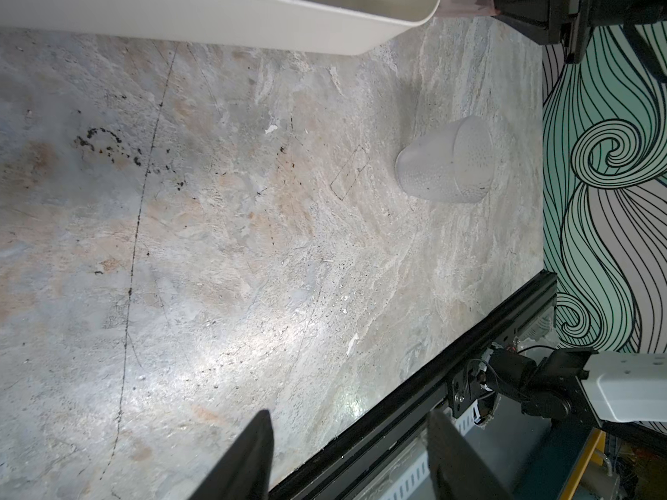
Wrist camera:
Operator: depth of the surface at <15, 172>
A: 6 in
B: 3 in
C: 1 in
D: 2 in
Robot: A
Operator: Distance, the surface at <46, 344> to the surface at <604, 405>?
A: 85 in
B: 19 in
C: 40 in
D: 9 in
Robot: B
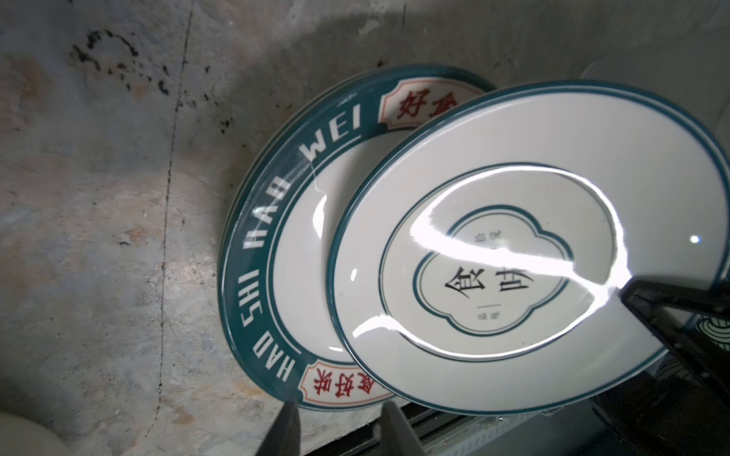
Operator: depth of the surface at <260, 21>
A: 5 in
B: 9 in
Robot: A
Operator: Distance, the surface at <260, 21> to the surface at <609, 41>?
A: 6 in
B: 14 in
C: 9 in
Robot: C
